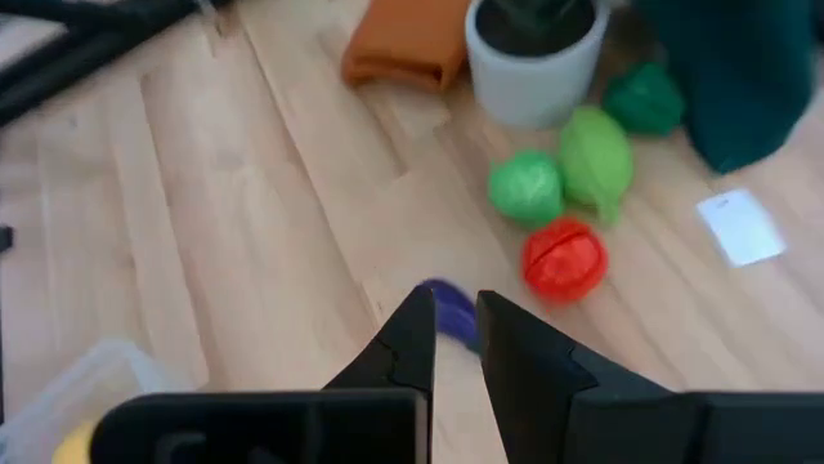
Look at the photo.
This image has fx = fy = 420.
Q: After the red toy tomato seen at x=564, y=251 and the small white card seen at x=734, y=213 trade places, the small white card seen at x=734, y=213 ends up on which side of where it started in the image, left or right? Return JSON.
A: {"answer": "left"}
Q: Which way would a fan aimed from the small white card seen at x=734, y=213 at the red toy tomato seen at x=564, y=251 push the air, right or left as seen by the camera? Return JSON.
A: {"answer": "left"}
